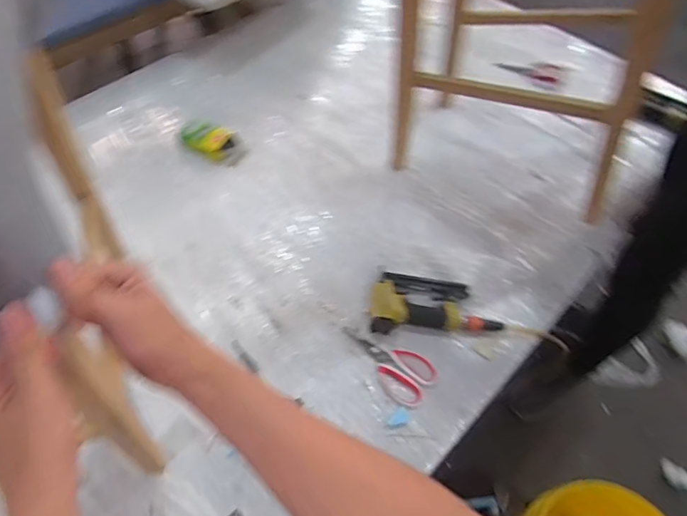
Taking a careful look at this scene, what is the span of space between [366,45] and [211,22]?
103.4 centimetres

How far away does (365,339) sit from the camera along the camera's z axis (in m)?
0.959

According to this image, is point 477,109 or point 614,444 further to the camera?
point 614,444

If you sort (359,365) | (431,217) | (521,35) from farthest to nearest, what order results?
(521,35) > (431,217) > (359,365)

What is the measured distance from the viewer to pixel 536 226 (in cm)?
118.9

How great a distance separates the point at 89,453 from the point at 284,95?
0.941m

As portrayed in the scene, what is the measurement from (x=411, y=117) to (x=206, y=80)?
0.636 m

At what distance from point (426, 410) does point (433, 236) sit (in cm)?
38.1

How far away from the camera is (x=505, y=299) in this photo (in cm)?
105.6

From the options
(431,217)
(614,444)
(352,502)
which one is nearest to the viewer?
(352,502)

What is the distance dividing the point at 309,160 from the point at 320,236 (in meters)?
0.189

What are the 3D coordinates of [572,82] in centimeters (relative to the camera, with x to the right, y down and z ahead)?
(63.1, -49.4, 145.3)

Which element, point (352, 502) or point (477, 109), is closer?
point (352, 502)

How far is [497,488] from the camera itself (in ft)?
4.845

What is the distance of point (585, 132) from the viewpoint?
125.2 centimetres

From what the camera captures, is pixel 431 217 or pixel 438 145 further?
pixel 438 145

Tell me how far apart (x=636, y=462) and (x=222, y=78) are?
1.607 m

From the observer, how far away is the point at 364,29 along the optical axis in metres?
1.534

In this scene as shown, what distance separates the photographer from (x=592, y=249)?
1.153m

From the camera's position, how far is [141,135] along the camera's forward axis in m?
1.177

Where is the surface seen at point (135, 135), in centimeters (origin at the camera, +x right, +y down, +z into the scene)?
(-52.1, -30.5, 117.5)

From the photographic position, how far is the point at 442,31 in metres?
1.262

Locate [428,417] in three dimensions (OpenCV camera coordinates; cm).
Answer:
(14.2, 27.6, 89.6)
